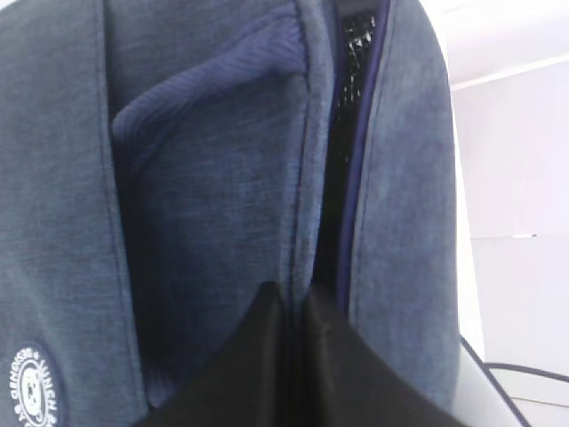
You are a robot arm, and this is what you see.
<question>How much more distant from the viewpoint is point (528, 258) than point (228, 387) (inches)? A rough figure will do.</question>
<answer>32</answer>
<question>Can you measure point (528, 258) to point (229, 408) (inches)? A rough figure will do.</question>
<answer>38</answer>
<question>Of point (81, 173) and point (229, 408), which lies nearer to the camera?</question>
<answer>point (229, 408)</answer>
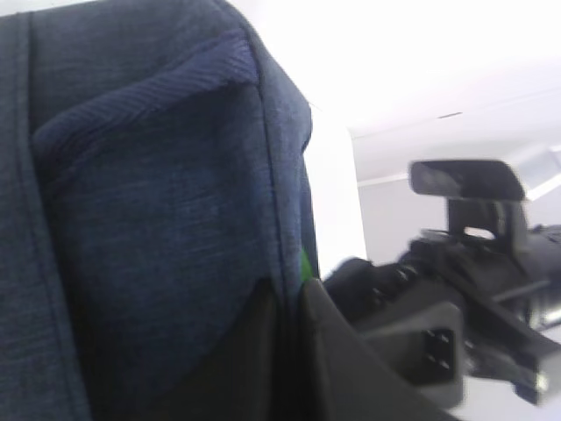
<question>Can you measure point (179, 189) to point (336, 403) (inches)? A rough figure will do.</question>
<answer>3</answer>
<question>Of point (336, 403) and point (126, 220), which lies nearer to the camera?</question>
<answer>point (336, 403)</answer>
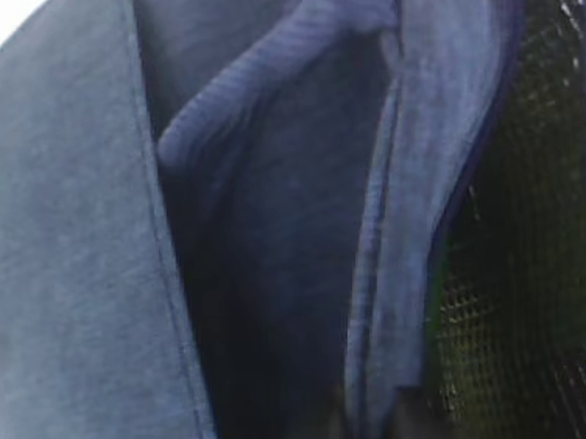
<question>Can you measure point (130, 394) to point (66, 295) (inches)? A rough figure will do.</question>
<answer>1</answer>
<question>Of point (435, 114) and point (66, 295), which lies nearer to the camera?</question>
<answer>point (435, 114)</answer>
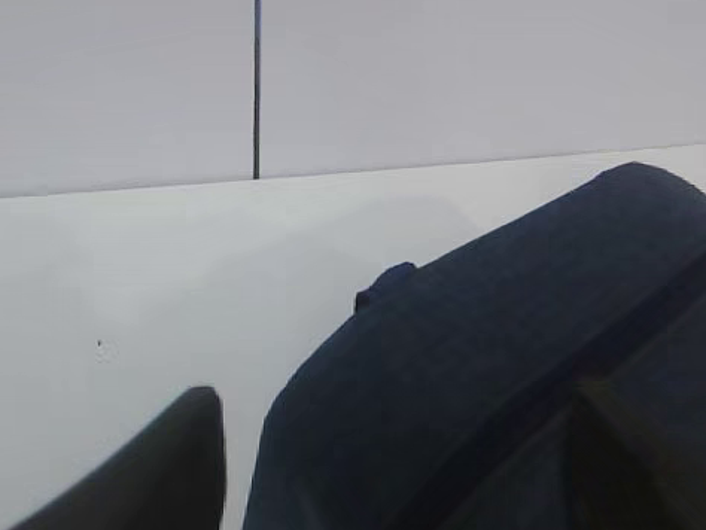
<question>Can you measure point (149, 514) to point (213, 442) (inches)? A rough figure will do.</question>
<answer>1</answer>
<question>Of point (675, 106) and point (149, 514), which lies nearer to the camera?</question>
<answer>point (149, 514)</answer>
